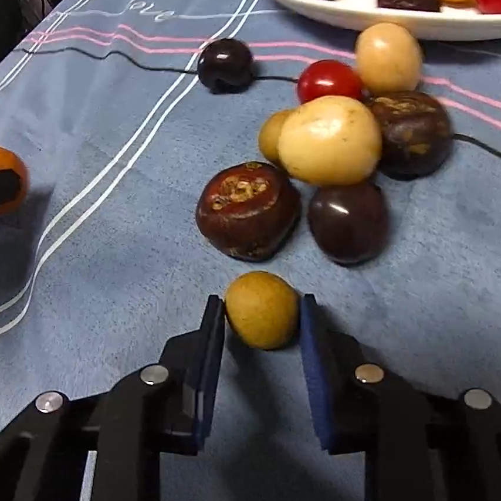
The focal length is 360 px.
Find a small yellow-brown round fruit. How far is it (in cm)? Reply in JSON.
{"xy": [263, 319], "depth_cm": 11.2}
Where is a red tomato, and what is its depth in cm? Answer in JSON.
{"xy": [328, 81], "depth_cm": 15.6}
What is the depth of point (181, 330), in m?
0.14
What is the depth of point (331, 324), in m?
0.12
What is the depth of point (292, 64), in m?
0.20
